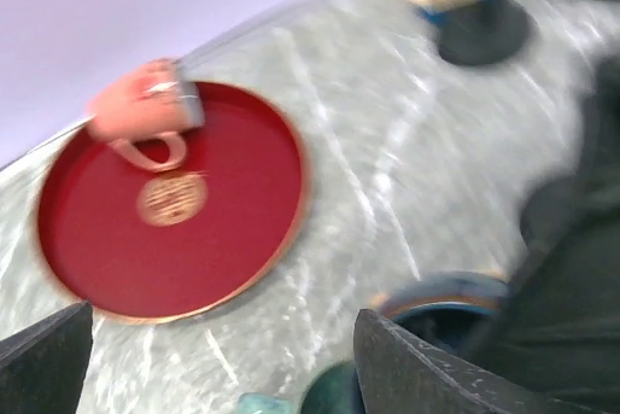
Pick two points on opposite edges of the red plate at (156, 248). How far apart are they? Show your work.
Physical size ≈ 29.3 cm
Opposite edges: (46, 258), (303, 155)
Apparent size = sqrt((303 - 46)^2 + (258 - 155)^2) = 277 px
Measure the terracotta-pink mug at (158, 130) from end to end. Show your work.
Physical size ≈ 10.7 cm
Opposite edges: (119, 78), (181, 161)
Apparent size = sqrt((181 - 119)^2 + (161 - 78)^2) = 104 px
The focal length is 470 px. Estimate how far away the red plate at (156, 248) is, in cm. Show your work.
Depth = focal length * physical size / apparent size = 470 * 29.3 / 277 = 49.7 cm
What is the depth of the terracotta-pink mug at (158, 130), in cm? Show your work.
Depth = focal length * physical size / apparent size = 470 * 10.7 / 104 = 48.4 cm
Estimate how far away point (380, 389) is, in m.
0.119
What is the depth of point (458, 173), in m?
0.471
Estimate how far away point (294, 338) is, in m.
0.427
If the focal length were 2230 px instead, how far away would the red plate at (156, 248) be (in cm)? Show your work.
Depth = focal length * physical size / apparent size = 2230 * 29.3 / 277 = 235.9 cm
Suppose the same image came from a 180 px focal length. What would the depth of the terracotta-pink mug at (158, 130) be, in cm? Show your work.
Depth = focal length * physical size / apparent size = 180 * 10.7 / 104 = 18.5 cm
